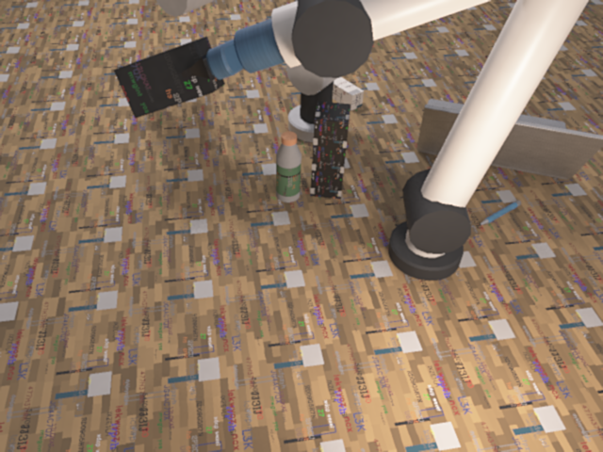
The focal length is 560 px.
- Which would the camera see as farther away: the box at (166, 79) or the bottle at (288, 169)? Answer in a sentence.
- The farther one is the bottle.
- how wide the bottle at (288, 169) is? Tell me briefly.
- Somewhere near 48 mm.
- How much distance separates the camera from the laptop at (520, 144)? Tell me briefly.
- Maybe 1143 mm.
